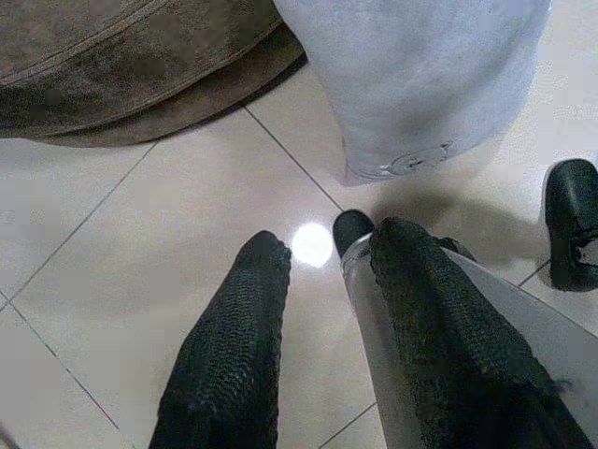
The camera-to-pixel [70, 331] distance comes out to 688 millimeters.
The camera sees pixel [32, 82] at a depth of 298 millimeters.
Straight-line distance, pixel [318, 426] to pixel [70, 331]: 476 millimeters.
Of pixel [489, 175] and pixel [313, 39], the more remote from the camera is pixel [489, 175].
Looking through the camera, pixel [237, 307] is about 68 millimeters away.
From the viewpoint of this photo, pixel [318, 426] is 631 millimeters away.
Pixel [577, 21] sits 541 millimeters from the camera.
